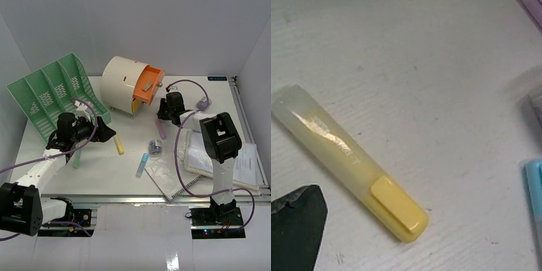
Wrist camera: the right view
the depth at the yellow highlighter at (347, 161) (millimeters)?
That's 276 mm.
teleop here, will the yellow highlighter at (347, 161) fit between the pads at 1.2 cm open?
nope
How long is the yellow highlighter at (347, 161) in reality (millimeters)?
It's about 120 mm long.
